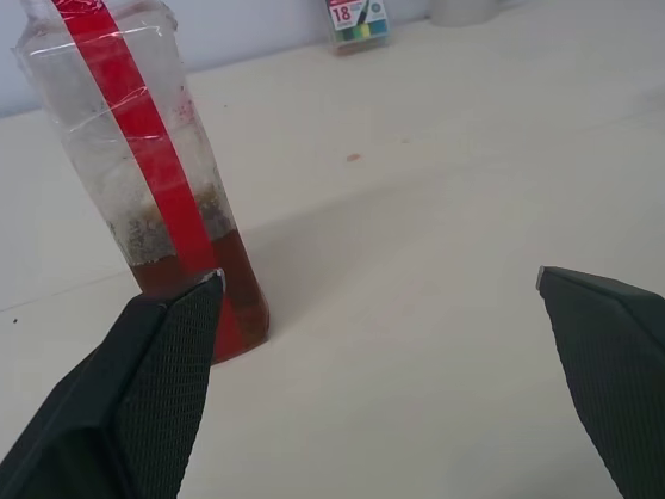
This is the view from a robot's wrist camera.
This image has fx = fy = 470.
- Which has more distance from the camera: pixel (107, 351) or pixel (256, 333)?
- pixel (256, 333)
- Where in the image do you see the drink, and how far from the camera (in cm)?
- (236, 300), 19.3 centimeters
